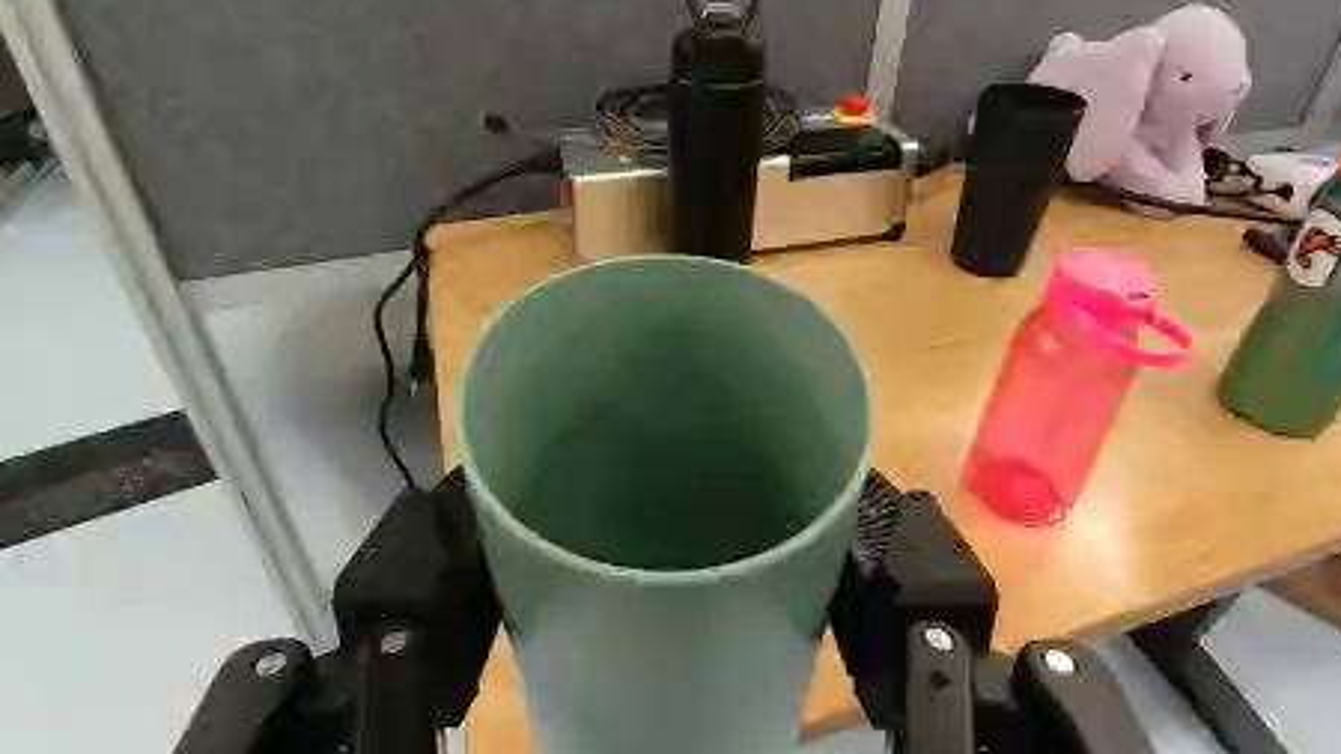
Point to the black bottle. Write missing for anything that's not in the picture.
(719,138)

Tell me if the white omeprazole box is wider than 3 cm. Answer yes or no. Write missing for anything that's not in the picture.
missing

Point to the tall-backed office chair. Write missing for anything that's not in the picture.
missing

Give the pixel coordinates of the metal box. Write missing for anything that's not in the picture.
(829,192)

Locate a pink bottle with one point. Write missing for anything that's not in the picture.
(1068,400)

